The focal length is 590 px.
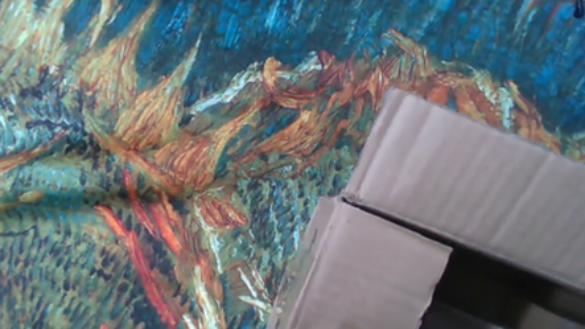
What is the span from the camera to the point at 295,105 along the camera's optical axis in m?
0.397

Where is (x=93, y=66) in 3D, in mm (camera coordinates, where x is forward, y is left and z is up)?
(402, 142, 70)

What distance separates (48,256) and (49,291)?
2.4cm

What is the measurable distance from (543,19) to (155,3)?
270 mm

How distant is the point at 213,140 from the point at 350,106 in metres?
0.098

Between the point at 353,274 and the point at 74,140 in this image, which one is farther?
the point at 74,140

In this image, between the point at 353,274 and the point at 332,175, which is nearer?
the point at 353,274

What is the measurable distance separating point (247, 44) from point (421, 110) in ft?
0.619

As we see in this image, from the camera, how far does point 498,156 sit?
24.8 centimetres

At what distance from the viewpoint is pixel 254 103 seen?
0.399 m

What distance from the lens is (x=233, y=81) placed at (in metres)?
0.403

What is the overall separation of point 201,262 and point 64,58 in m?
0.173

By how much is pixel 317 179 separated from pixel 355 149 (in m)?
0.034

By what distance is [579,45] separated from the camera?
40.6 centimetres

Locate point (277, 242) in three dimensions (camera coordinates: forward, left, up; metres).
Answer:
(0.403, 0.011, -0.053)

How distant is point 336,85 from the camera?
403mm

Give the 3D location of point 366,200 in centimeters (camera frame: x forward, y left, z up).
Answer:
(26.4, -3.3, -1.5)

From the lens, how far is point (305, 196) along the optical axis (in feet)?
1.325

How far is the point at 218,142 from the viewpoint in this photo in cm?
38.8

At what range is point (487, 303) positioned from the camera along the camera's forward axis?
372mm
